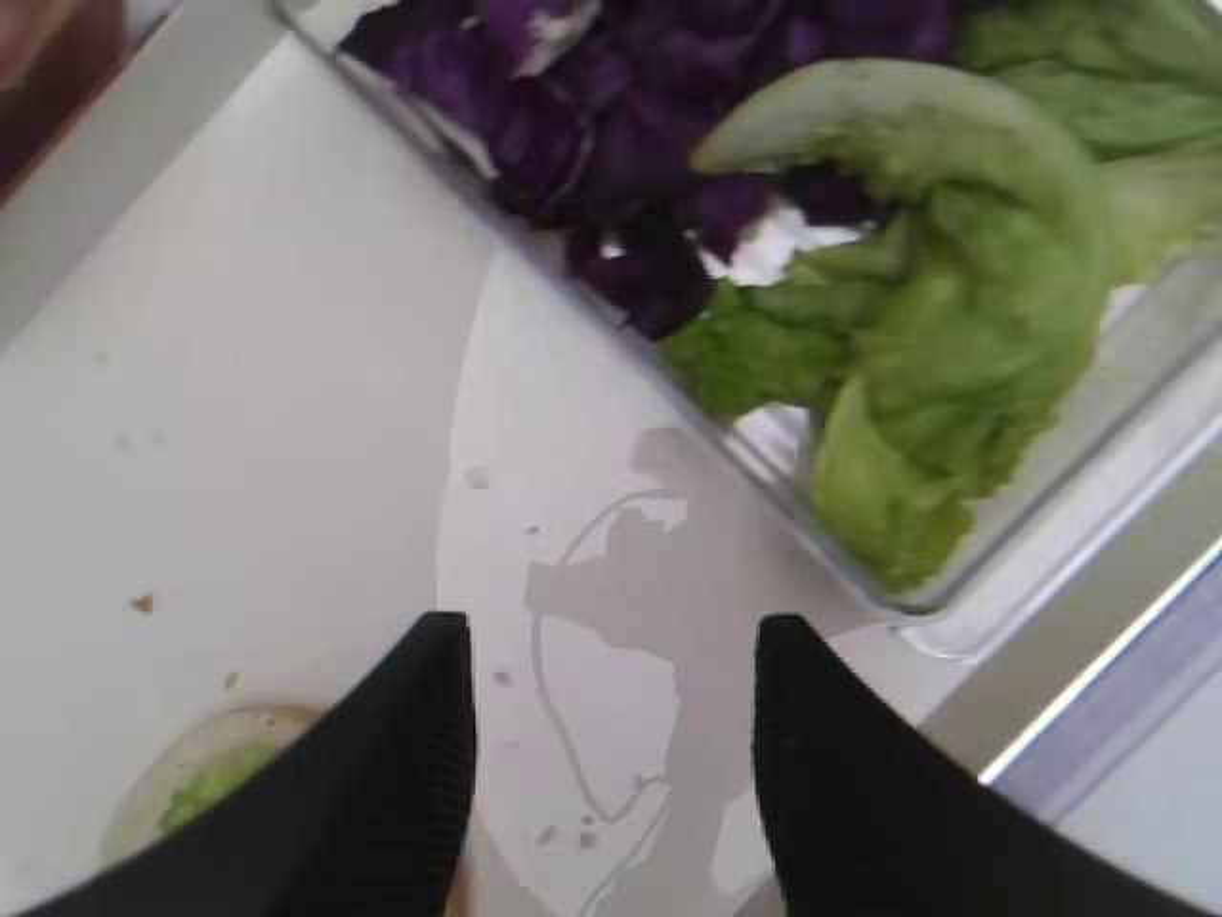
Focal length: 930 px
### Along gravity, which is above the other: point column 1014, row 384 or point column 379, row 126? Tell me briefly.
The one that's higher is point column 1014, row 384.

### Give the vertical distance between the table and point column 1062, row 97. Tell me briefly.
Relative to the table, the height of point column 1062, row 97 is 27 mm.

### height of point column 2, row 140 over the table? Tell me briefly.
Relative to the table, the height of point column 2, row 140 is 17 mm.

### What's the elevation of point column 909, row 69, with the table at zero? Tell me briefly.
Point column 909, row 69 is 34 mm above the table.

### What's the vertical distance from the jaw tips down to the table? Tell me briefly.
The fingertips are 106 mm off the table.

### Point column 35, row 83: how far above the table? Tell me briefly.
Measured up from the table, point column 35, row 83 is at 20 mm.

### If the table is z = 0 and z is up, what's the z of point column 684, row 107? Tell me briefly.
Measured up from the table, point column 684, row 107 is at 19 mm.

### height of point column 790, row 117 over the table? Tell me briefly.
Measured up from the table, point column 790, row 117 is at 30 mm.

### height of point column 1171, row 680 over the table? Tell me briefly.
Measured up from the table, point column 1171, row 680 is at 0 mm.

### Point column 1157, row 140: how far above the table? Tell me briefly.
Measured up from the table, point column 1157, row 140 is at 27 mm.

